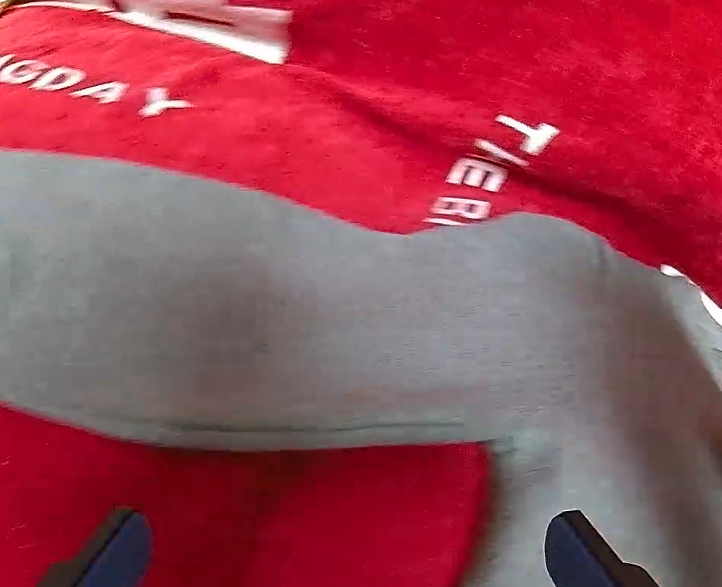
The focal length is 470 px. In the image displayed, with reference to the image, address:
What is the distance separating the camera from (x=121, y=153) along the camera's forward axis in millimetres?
199

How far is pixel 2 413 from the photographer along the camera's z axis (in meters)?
0.119

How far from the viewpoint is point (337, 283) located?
0.649ft

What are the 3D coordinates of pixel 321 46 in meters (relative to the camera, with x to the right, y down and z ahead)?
(-0.024, -0.166, 0.287)

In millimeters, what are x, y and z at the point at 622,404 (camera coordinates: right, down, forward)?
(126, 49, 200)

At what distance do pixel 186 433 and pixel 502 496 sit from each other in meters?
0.113

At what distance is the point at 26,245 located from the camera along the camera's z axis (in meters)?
0.155

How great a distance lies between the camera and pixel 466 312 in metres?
0.211

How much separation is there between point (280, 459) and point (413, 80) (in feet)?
0.786

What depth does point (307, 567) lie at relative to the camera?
0.423ft

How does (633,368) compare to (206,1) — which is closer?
(633,368)

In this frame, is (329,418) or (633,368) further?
(633,368)

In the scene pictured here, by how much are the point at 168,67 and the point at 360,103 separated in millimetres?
123

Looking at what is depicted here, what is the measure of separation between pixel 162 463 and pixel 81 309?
0.208 ft

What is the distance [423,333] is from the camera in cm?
19.9

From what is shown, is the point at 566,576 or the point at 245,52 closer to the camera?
the point at 566,576

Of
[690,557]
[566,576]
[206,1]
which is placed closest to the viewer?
[566,576]

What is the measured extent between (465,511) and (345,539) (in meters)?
0.044

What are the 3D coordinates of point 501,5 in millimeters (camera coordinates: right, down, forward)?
(80, -169, 230)

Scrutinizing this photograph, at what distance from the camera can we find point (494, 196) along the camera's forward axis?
0.295 meters

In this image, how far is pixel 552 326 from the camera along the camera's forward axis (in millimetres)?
219

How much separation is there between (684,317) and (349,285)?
23.1 centimetres

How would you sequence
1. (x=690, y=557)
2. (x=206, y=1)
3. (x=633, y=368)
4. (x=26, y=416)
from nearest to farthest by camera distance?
(x=26, y=416)
(x=690, y=557)
(x=633, y=368)
(x=206, y=1)
